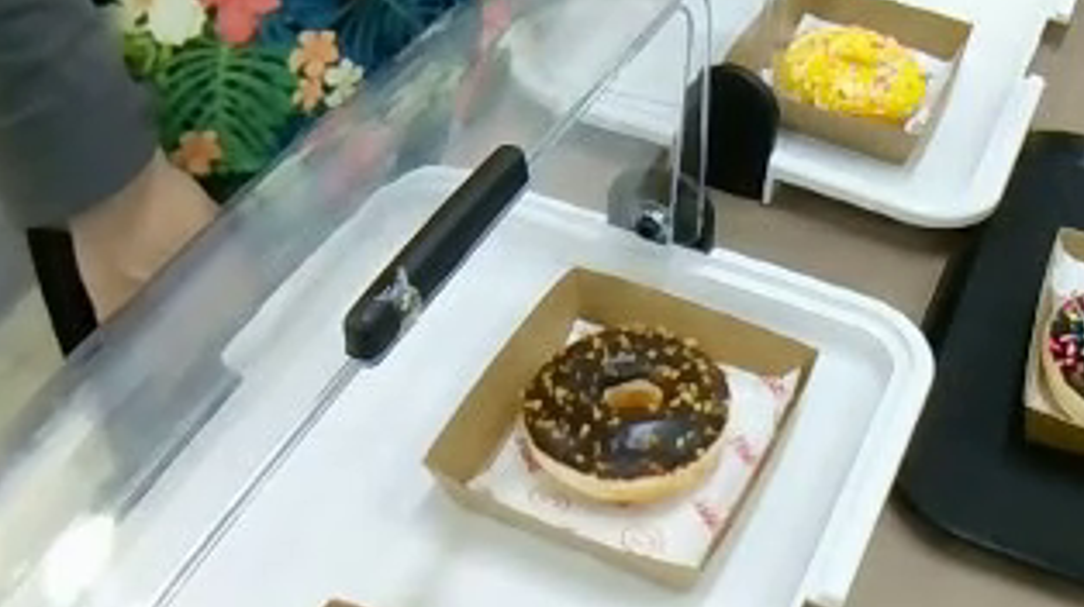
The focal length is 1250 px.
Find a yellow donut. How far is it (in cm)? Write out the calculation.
Pixel: (847, 70)
Edge pixels: (782, 58), (922, 83)
Size in pixels = sqrt((922 - 782)**2 + (83 - 58)**2) = 142 px
Physical size ~ 8.7 cm
Distance = focal length * physical size / size in pixels = 1250 * 8.7 / 142 = 76.6 cm
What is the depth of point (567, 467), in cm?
53.1
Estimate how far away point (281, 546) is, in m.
0.518
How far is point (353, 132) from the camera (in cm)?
43.9
